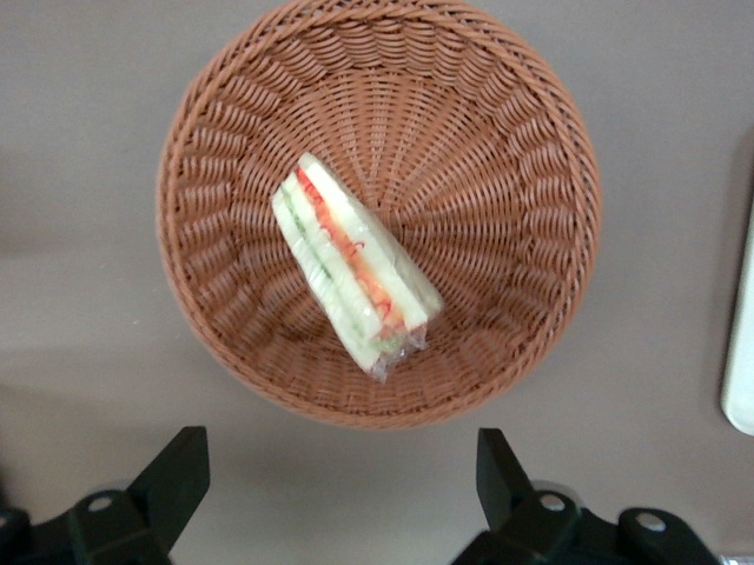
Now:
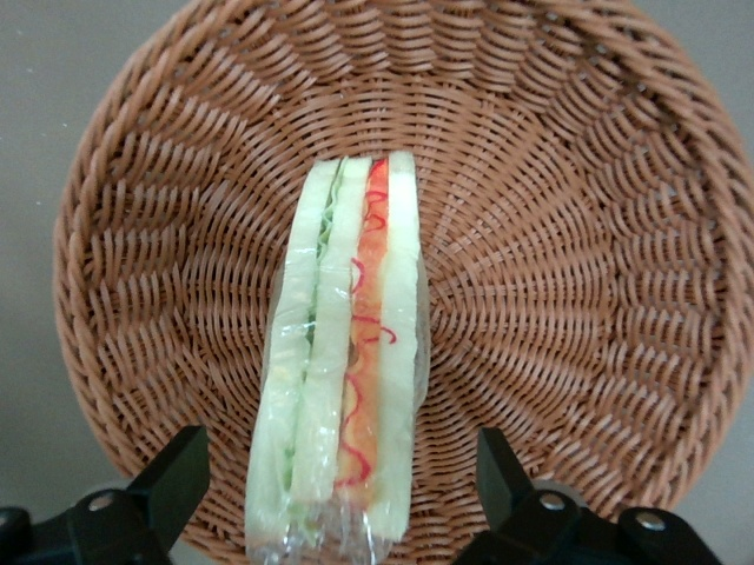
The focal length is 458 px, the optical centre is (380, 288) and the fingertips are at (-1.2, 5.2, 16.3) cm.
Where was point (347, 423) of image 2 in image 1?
[370, 295]
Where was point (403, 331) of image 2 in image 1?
[364, 237]
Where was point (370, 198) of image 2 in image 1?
[307, 191]
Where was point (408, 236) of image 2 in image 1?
[335, 194]
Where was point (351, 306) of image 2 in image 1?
[335, 247]
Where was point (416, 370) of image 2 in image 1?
[383, 248]
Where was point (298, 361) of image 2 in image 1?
[331, 289]
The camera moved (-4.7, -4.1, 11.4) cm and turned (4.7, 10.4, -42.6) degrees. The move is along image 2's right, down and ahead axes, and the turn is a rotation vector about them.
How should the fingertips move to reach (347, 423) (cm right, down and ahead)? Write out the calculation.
Match in image 1: (370, 295)
Lens distortion: small
With the camera's turn undone = (370, 295) rotated by (-4.7, -10.4, 42.6) degrees = (277, 291)
Parallax in y = 291 - 423 = -132 px
Pixels from centre = 291 - 288 = 3 px
Depth = (focal length × move down - pixels from centre × move ahead) / parallax = (458 × (-4.1) - 3 × 11.4) / (-132) = (-1877.8 - 34.2) / (-132) = -1912 / (-132) = 14.5 cm
Right of the camera = (x - centre x) × depth / focal length = (347 - 380) × 14.5 / 458 = -1.0 cm
Down from the camera = (y - centre y) × depth / focal length = (423 - 288) × 14.5 / 458 = 4.3 cm
Offset = (right, down, depth) - fingertips = (-1.0, 4.3, 14.5) - (-1.2, 5.2, 16.3) = (0.2, -0.9, -1.8) cm
Is that point where the fingertips would close? maybe
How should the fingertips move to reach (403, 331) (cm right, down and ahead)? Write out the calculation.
Match in image 1: (364, 237)
Lens distortion: small
With the camera's turn undone = (364, 237) rotated by (-4.7, -10.4, 42.6) degrees = (313, 244)
Parallax in x = 313 - 403 = -90 px
Pixels from centre = 313 - 380 = -67 px
Depth = (focal length × move right - pixels from centre × move ahead) / parallax = (458 × (-4.7) - (-67) × 11.4) / (-90) = (-2152.6 - (-763.8)) / (-90) = -1388.8 / (-90) = 15.4 cm
Right of the camera = (x - centre x) × depth / focal length = (403 - 380) × 15.4 / 458 = 0.8 cm
Down from the camera = (y - centre y) × depth / focal length = (331 - 288) × 15.4 / 458 = 1.4 cm
Offset = (right, down, depth) - fingertips = (0.8, 1.4, 15.4) - (-1.2, 5.2, 16.3) = (2.0, -3.8, -0.9) cm
Is that point where the fingertips would close? no
